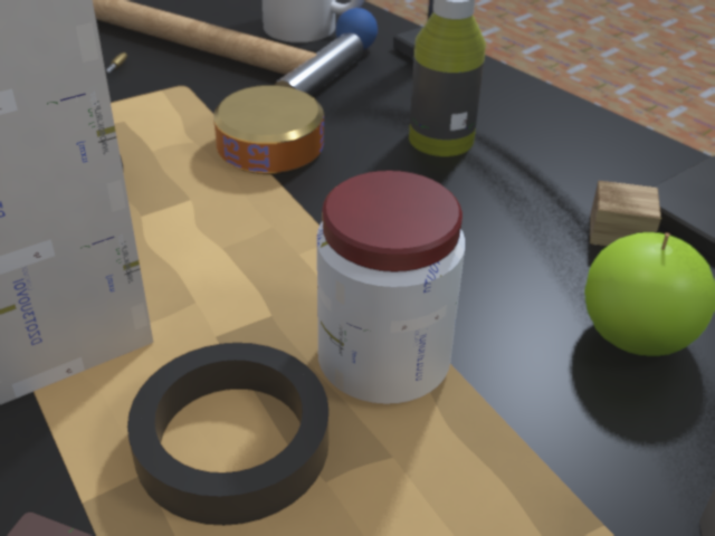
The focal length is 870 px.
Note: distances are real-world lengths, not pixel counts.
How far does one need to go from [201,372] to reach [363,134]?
30.4 centimetres

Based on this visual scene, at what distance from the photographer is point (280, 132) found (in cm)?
64.7

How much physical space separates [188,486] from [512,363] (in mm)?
206

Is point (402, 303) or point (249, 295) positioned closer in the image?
point (402, 303)

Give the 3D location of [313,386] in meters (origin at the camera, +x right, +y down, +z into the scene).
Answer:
(-0.024, 0.064, 0.465)

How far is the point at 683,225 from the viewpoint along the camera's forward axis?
0.605 meters

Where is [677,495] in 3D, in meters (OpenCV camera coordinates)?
(0.164, 0.117, 0.445)

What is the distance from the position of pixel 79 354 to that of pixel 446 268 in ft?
0.710

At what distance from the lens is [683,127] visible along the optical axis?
2573mm

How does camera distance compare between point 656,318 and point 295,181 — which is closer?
point 656,318

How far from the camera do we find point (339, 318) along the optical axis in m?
0.455

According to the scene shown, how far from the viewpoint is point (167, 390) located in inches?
18.18

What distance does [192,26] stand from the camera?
0.813 metres

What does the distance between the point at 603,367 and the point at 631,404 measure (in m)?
0.030

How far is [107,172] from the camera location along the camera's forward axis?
43.9 cm

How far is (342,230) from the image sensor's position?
16.85 inches

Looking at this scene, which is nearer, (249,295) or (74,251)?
(74,251)
